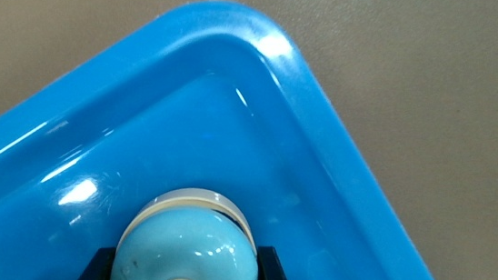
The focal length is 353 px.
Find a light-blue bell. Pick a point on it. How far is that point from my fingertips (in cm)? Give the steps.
Where the fingertips would meet: pixel (186, 261), depth ≈ 16.4 cm
Light-blue bell: pixel (185, 270), depth ≈ 11.8 cm
Forward = object depth - fingertip depth = 11.8 - 16.4 = -4.6 cm
Right of the fingertips ≈ 0.3 cm
Down from the fingertips ≈ -1.4 cm
Distance = √(forward² + right² + down²) = √((-4.6)² + 0.3² + (-1.4)²) = 4.8 cm
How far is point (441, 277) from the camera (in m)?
0.167
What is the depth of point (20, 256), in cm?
16.5
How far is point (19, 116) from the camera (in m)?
0.132
